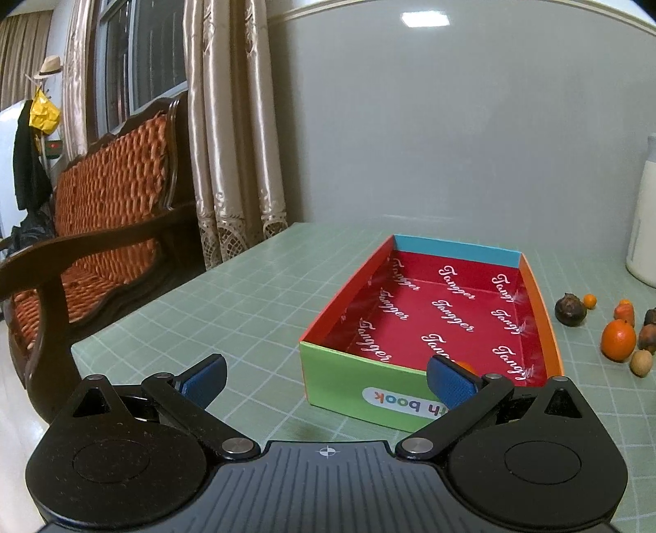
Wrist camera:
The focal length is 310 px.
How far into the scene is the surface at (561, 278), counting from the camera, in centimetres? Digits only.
35.8
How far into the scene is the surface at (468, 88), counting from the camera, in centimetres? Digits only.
45.1
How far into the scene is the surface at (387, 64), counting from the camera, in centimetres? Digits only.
49.9
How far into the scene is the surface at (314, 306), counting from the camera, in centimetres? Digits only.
33.9
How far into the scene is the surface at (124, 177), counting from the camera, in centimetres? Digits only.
78.2
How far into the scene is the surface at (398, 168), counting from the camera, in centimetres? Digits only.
58.7
